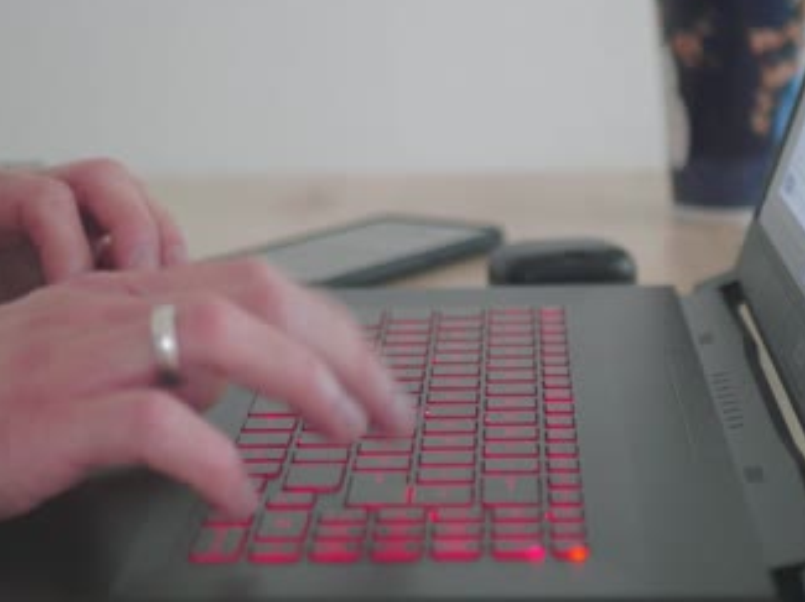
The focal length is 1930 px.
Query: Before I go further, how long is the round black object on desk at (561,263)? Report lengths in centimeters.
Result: 6.6 centimeters.
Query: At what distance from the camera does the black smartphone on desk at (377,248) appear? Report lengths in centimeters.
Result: 93.9 centimeters.
